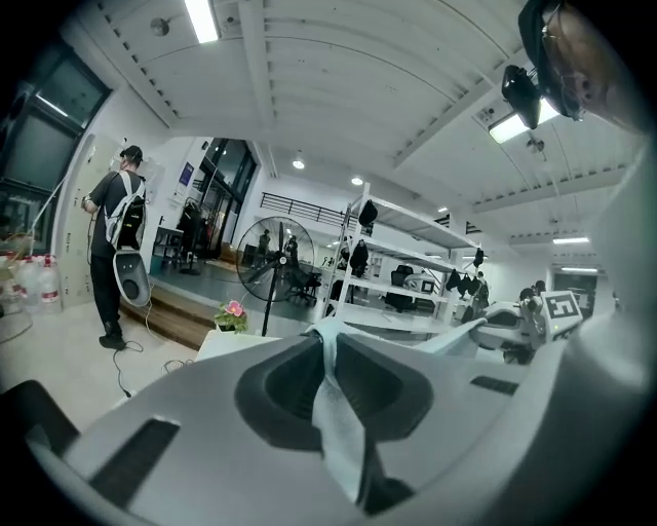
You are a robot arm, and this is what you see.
(1) Point (203,282) — depth? Measure in meters. Digits only.
Solution: 2.27
(2) Say which is more distant from the camera: point (244,151) or point (448,315).
Solution: point (244,151)
(3) Give an estimate of the distance between point (375,146) and point (448,315). Measure in meters. Digits only.
Solution: 2.94
(4) If I'm looking through this camera, how far away is point (400,268)? Measure in meters. Digits only.
Solution: 3.03
(5) Quick one: depth of point (375,146)? Measure in meters. Digits only.
Solution: 1.90
(6) So how much further back is point (404,261) than point (431,137), then? Measure in meters. Digits only.
Solution: 0.89
